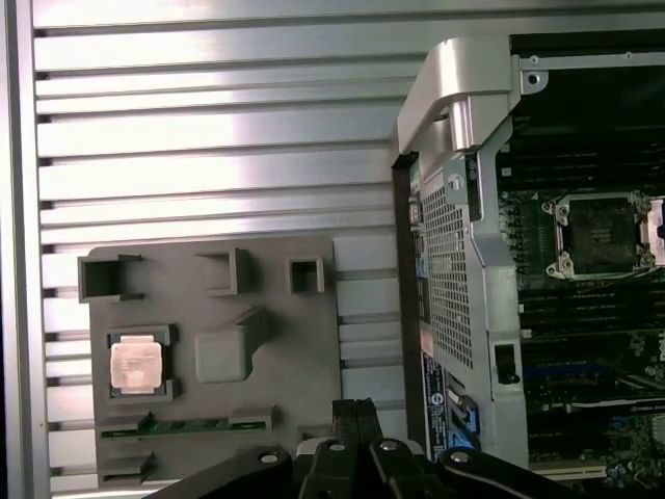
**Estimate the real-world distance between the cpu at pixel (136, 364) and the tray at pixel (282, 355).**
Approximately 12.3 cm.

**what depth is the cpu at pixel (136, 364) at**
Approximately 34.7 cm.

**Could you estimate how far the spot at pixel (267, 373) is from the camera?**
Approximately 36.4 cm.

**From the camera's viewpoint, is the counter at pixel (209, 136) closer in than the spot at pixel (490, 464)? Reply YES or NO.**
NO.

**The spot at pixel (490, 464) from the counter at pixel (209, 136), distance?**
Approximately 35.1 cm.

